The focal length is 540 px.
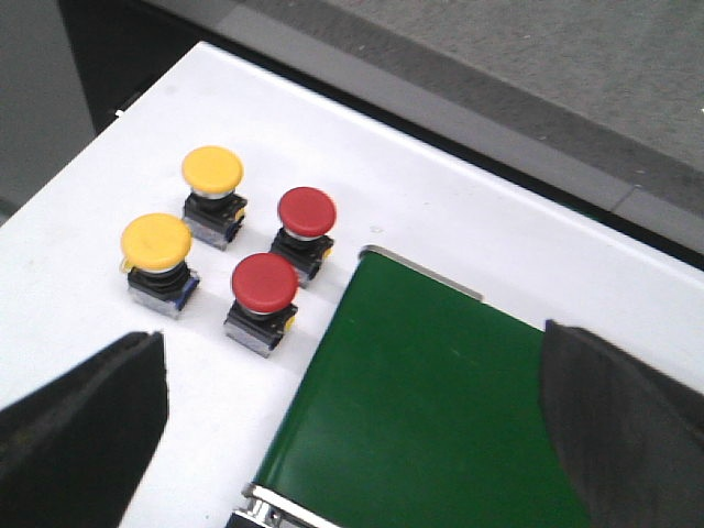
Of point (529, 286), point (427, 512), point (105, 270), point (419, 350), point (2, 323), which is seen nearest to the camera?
point (427, 512)

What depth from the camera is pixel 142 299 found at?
0.35 m

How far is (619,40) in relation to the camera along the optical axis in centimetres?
48.4

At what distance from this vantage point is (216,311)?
1.204ft

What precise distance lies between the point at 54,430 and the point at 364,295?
0.26m

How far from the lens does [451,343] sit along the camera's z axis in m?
0.32

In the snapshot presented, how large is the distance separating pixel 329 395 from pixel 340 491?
1.81 inches

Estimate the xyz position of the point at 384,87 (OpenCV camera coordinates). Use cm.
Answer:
(2.8, -13.5, 48.0)

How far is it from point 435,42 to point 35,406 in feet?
1.36

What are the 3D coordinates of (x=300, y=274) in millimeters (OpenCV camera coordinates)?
(-36, 24, 374)

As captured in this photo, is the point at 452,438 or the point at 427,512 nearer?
the point at 427,512

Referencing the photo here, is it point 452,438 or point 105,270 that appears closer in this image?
point 452,438

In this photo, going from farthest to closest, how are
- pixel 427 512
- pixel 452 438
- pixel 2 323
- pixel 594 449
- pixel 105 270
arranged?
1. pixel 105 270
2. pixel 2 323
3. pixel 452 438
4. pixel 427 512
5. pixel 594 449

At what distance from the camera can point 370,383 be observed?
0.29 m

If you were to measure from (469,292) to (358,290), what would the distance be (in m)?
0.07

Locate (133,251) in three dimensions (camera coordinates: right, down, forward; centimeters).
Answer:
(-12.1, 0.7, 30.0)

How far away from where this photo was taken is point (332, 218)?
0.34m

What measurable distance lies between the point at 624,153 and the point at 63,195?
1.388ft

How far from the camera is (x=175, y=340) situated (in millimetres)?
350

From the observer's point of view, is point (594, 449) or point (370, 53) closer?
point (594, 449)

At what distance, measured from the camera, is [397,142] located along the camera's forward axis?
19.42 inches

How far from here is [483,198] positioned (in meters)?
0.48

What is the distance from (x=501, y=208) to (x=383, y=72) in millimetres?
157
